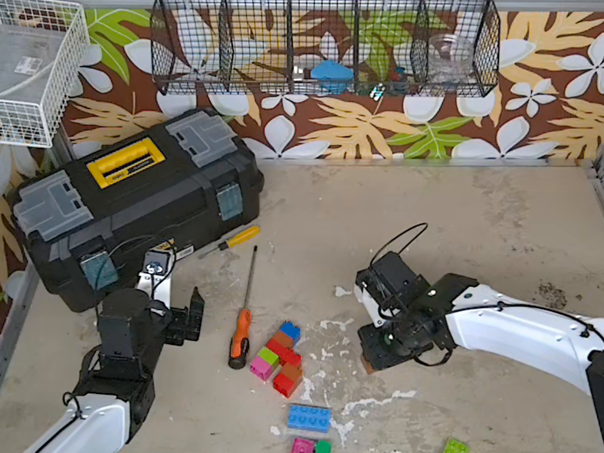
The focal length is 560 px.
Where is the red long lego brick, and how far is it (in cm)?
(286, 354), 92.3 cm
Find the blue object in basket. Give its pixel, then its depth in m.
(333, 77), 0.962 m
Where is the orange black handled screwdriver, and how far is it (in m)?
(239, 347), 0.928 m
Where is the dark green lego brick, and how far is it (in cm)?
(323, 448), 84.0 cm
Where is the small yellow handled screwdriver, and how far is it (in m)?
(236, 240), 1.090 m
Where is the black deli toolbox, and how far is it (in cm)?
(106, 218), 90.3 cm
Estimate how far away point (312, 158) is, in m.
1.28
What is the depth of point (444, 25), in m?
0.98
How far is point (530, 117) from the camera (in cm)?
118.0
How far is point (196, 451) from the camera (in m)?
0.86
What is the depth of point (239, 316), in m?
0.98
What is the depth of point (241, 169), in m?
1.00
